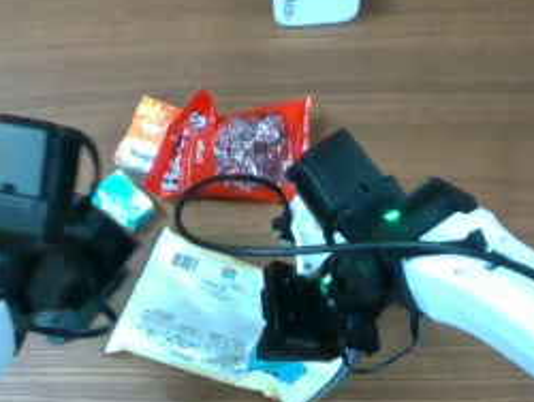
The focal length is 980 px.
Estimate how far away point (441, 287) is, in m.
0.59
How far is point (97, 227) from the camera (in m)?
0.73
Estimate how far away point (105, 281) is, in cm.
72.7
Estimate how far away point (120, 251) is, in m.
0.72
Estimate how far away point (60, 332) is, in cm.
73.4
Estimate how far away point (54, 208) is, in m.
0.63
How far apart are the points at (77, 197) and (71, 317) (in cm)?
9.0
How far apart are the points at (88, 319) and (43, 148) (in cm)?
17.8
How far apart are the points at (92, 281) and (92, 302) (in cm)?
2.3
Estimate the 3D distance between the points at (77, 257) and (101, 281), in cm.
4.7
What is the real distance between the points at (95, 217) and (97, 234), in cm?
1.3
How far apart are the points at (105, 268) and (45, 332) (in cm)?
6.8
